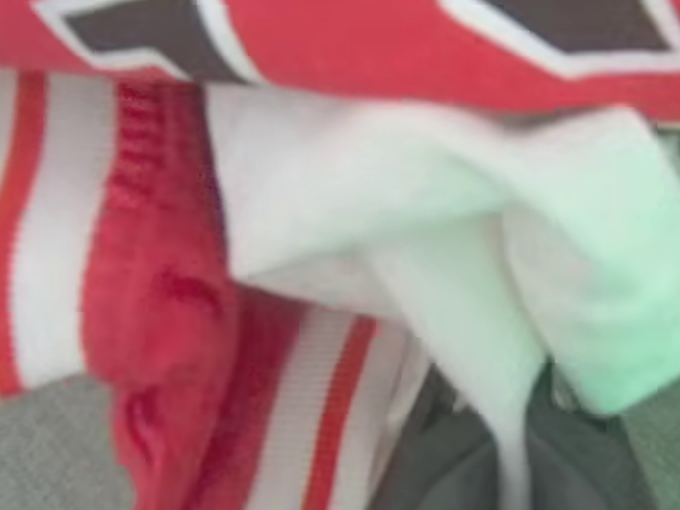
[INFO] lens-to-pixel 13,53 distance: 8.3 centimeters
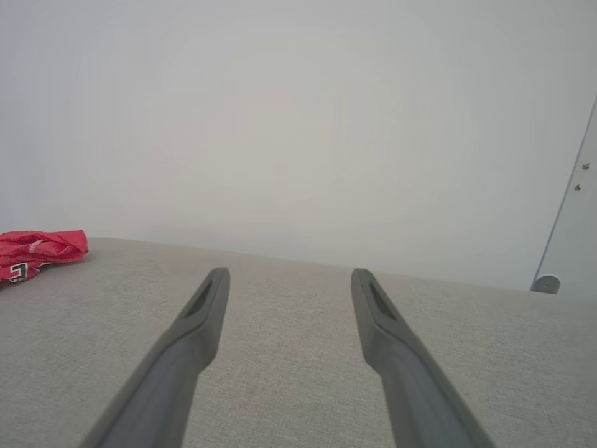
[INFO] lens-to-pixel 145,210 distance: 74.7 centimeters
